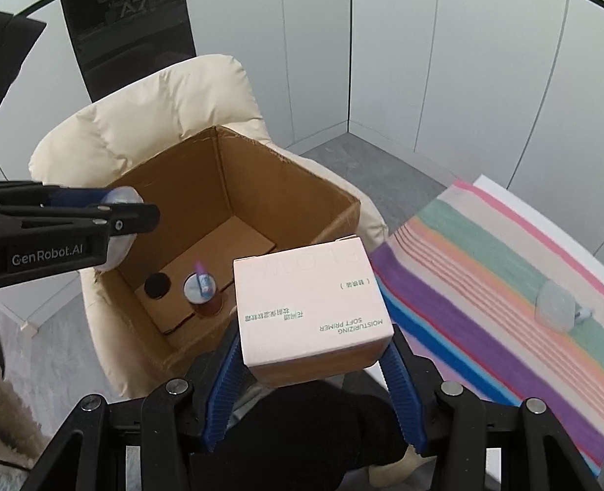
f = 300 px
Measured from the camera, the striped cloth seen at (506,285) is 44.0 centimeters away.
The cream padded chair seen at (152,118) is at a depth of 53.5 centimeters.
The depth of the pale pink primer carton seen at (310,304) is 10.0 centimeters.
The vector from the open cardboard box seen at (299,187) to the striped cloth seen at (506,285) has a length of 39.2 centimeters.
